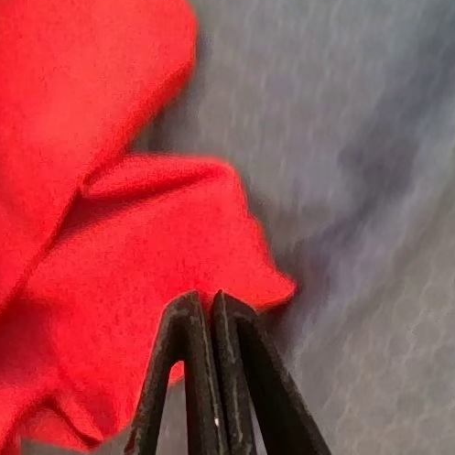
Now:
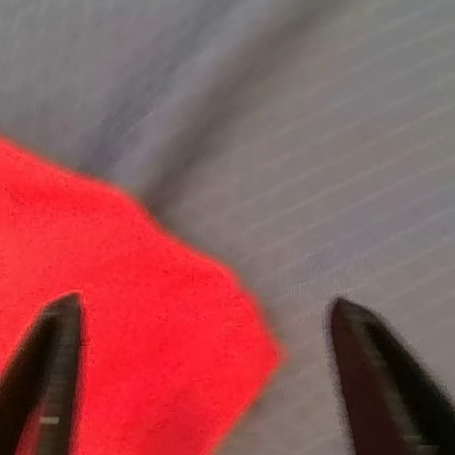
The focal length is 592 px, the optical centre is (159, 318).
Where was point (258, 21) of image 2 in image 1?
out of view
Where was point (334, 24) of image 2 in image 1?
out of view
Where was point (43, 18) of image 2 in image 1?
out of view
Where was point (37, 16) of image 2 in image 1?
out of view
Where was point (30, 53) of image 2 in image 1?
out of view
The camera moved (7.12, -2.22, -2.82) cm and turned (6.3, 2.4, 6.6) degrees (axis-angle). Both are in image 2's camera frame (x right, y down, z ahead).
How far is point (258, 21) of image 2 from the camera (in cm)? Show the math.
In image 1: out of view, so can't triangulate
Depth by eye: about 14.5 cm
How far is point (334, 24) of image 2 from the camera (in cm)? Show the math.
In image 1: out of view, so can't triangulate
Depth by eye: about 14.4 cm
